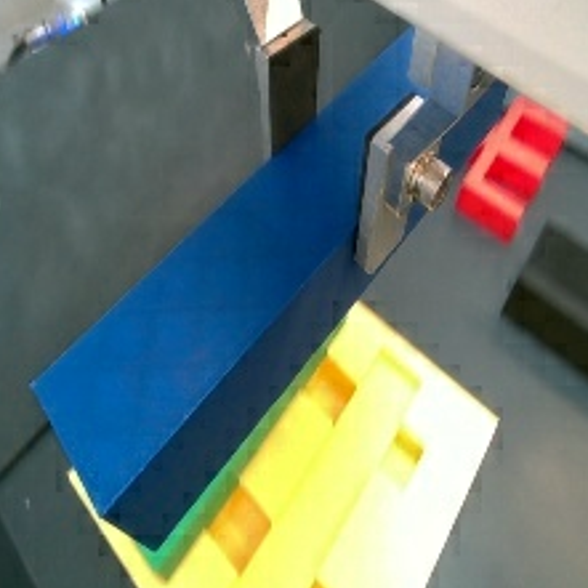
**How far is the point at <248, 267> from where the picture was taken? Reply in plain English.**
From where the picture was taken, the point at <248, 267> is about 13.7 cm away.

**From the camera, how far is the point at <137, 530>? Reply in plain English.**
The point at <137, 530> is at a depth of 12.0 cm.

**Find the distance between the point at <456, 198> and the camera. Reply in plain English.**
Looking through the camera, the point at <456, 198> is about 49.1 cm away.

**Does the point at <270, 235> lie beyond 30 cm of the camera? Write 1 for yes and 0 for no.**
0

